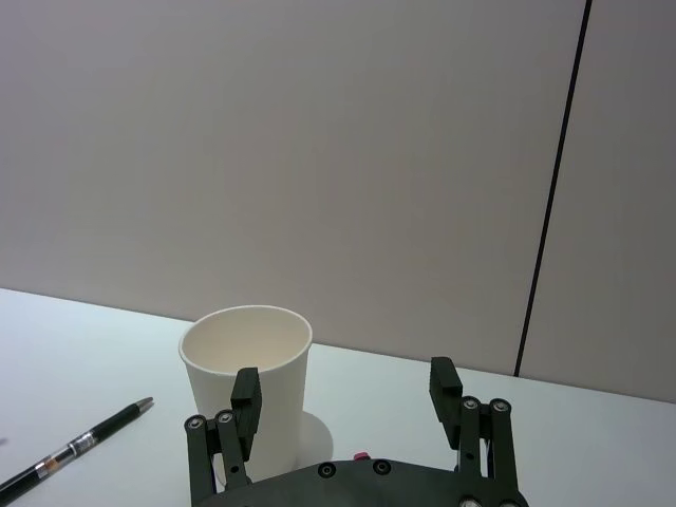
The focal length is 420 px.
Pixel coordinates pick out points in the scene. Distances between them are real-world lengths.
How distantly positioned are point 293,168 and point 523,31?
22.3 cm

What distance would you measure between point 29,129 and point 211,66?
256 millimetres

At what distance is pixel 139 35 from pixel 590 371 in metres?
0.544

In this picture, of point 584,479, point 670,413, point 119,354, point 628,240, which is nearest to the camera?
point 584,479

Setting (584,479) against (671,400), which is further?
(671,400)

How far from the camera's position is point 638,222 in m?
0.338

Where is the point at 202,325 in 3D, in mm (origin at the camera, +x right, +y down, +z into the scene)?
(-97, 52, 303)

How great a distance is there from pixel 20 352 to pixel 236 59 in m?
0.387

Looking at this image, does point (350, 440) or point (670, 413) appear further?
point (670, 413)

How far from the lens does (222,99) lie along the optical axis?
40.0cm

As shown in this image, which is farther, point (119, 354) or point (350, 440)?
point (119, 354)

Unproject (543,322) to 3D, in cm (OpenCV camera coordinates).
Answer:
(19.8, 6.5, 39.4)

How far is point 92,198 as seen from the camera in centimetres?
48.9

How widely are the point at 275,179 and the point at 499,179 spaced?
21.0 centimetres

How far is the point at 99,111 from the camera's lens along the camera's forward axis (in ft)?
1.455

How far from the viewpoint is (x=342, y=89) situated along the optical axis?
1.198ft

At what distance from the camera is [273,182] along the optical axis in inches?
16.44

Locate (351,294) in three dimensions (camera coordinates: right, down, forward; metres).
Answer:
(0.017, 0.042, 0.440)

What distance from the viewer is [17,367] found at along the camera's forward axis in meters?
0.427

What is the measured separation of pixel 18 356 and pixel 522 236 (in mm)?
528

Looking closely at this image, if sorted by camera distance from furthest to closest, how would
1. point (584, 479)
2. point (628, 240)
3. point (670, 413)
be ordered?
point (670, 413) > point (628, 240) > point (584, 479)

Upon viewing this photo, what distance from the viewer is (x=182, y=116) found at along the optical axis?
0.419 meters

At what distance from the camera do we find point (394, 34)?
33.8 cm
